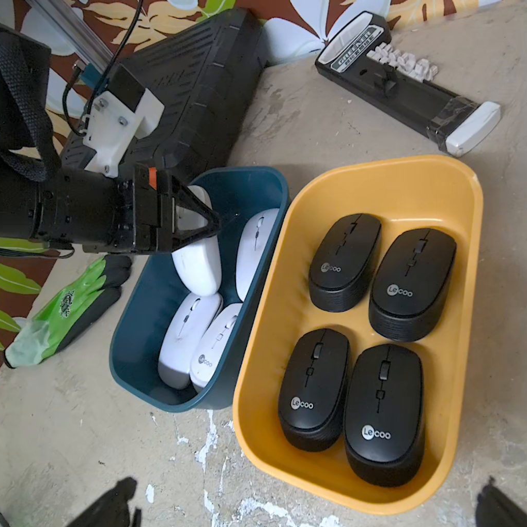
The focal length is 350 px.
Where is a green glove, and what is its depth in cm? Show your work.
Pixel: (81, 302)
Edges: (8, 365), (131, 261)
Size in pixels = sqrt((131 - 8)**2 + (365 - 261)**2) = 161 px
Actual size ~ 24.6 cm
Distance = focal length * actual size / size in pixels = 350 * 24.6 / 161 = 53.5 cm
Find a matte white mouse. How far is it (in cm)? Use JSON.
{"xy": [199, 308], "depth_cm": 39.1}
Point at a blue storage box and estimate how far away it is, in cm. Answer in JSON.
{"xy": [244, 190], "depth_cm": 40.1}
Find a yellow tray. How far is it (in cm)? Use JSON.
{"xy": [416, 192], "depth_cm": 30.3}
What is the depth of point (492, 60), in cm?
36.2
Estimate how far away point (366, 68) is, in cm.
42.5
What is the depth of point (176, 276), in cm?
41.1
